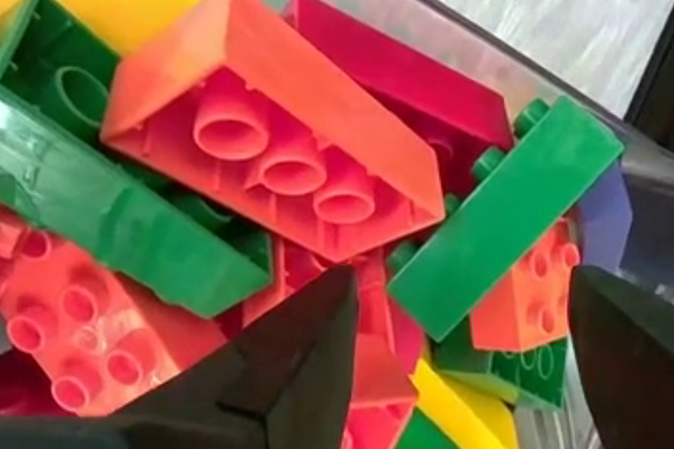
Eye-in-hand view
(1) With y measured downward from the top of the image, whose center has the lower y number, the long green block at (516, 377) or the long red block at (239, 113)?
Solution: The long red block
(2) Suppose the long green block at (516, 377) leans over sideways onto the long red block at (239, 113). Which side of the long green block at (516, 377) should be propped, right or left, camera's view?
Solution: Left
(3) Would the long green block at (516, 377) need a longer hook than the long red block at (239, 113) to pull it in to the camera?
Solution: Yes
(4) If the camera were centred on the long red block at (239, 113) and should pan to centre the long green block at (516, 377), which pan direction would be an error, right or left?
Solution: Left
